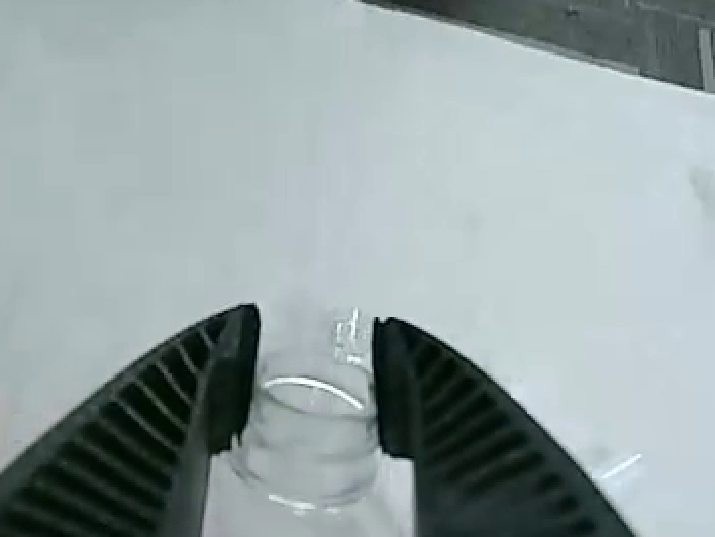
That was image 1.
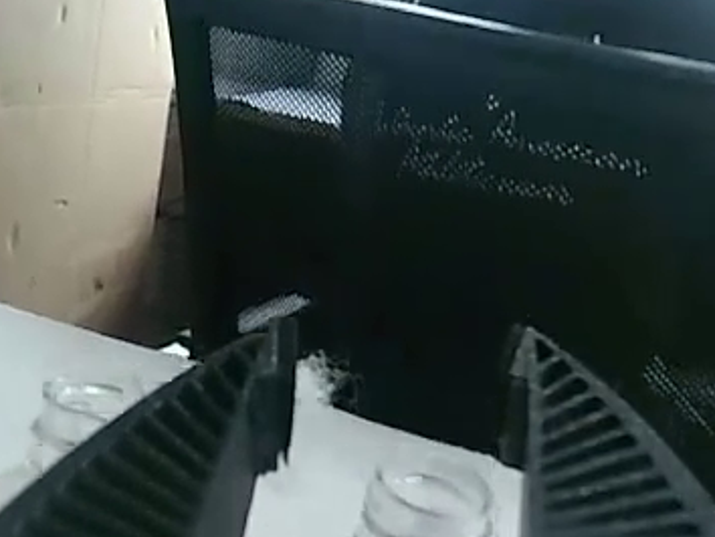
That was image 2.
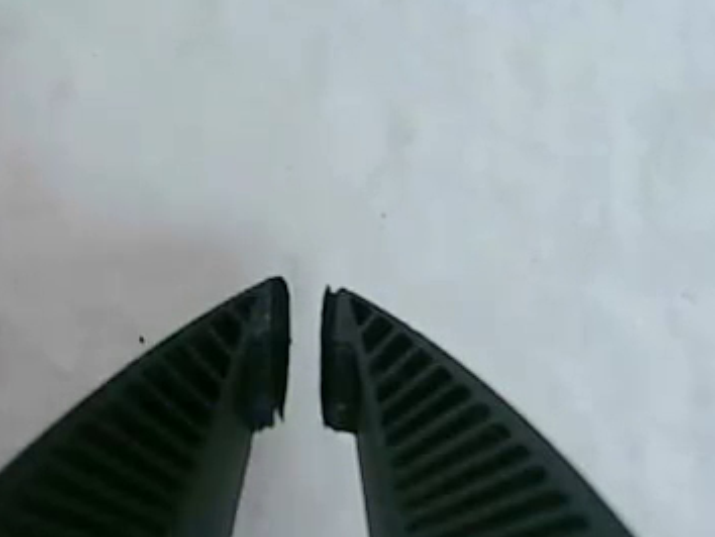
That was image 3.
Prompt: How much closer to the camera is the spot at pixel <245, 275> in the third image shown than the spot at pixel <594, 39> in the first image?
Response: 1.35 metres.

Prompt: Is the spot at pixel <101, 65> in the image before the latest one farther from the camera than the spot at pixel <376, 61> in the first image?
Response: Yes.

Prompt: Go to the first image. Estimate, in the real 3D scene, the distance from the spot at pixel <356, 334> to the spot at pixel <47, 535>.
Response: 0.30 metres.

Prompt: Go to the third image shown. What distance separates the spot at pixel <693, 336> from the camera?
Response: 0.16 metres.

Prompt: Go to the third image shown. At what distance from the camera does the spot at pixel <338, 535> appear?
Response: 0.16 metres.

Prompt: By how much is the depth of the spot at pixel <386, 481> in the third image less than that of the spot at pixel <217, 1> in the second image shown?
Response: 0.40 metres.

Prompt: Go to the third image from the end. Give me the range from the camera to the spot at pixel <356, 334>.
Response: 0.39 metres.

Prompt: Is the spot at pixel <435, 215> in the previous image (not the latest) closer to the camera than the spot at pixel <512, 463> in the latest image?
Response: No.

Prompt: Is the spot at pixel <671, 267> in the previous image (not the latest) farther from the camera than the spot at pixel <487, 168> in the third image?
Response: Yes.

